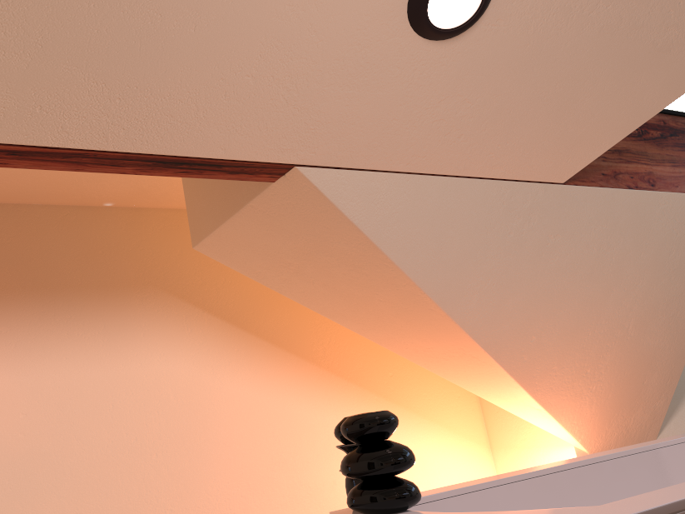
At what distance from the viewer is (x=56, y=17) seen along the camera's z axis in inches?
59.5

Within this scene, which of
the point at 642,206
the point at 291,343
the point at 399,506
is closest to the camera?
the point at 399,506

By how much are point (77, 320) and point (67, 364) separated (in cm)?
18

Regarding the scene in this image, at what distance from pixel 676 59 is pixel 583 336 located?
3.71 ft

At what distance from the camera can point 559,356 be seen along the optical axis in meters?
2.99

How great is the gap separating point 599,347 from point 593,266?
16.8 inches

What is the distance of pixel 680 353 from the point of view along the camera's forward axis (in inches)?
137

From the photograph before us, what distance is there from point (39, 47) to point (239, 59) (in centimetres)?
44

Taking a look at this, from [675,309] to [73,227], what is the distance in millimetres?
2633

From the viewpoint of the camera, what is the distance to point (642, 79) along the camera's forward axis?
7.95ft

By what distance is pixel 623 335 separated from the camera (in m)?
3.18

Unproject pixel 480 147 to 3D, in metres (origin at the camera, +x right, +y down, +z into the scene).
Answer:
(0.43, -0.34, 2.32)

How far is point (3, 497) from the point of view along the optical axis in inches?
101

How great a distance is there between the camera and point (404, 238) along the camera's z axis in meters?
2.34

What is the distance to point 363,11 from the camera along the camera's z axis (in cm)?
181

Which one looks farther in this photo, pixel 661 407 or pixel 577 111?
pixel 661 407

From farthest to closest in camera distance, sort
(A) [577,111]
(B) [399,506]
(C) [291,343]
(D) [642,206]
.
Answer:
1. (C) [291,343]
2. (D) [642,206]
3. (A) [577,111]
4. (B) [399,506]

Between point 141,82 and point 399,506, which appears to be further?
point 141,82

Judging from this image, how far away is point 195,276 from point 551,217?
1529mm

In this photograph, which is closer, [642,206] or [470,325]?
[470,325]

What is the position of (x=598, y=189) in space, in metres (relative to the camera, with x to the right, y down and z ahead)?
(0.94, -0.25, 2.75)

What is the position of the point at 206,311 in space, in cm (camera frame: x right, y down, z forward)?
(-60, 24, 322)

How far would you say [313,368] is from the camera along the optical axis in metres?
3.41
